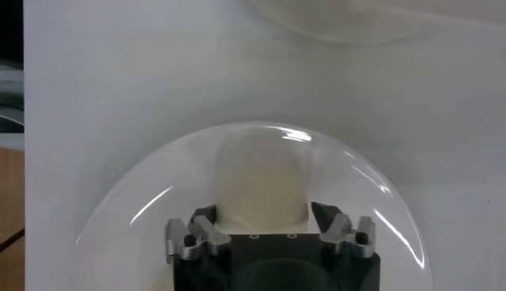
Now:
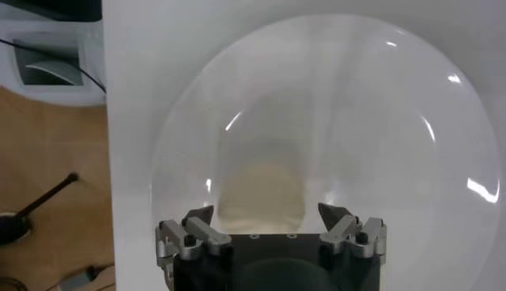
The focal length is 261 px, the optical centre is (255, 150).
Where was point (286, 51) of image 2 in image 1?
[209, 154]
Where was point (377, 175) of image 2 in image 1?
hidden
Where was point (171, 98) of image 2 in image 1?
[96, 197]
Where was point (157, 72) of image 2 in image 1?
[82, 171]
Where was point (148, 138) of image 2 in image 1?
[70, 239]
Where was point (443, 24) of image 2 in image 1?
[368, 121]
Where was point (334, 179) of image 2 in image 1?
hidden
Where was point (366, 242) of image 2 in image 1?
on the gripper
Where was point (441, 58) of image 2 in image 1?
[364, 159]
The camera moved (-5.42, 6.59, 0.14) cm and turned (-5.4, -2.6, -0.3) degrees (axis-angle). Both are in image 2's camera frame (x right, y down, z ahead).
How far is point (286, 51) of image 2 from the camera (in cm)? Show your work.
Same point in image 1: (209, 154)
Lens distortion: small
Without the rotation = (209, 154) rotated by (5.4, 2.6, 0.3) degrees = (221, 129)
Disparity in y = 129 - 51 = 78 px
Pixels from centre = 129 - 150 = -21 px
Depth = (focal length · move down - pixels from centre · move ahead) / disparity = (261 · 6.59 - (-21) · 0.14) / 78 = (1719.99 - (-2.94)) / 78 = 1722.93 / 78 = 22.1 cm
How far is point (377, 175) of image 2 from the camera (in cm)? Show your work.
Same point in image 1: hidden, so can't triangulate
Depth by eye ≈ 24.6 cm
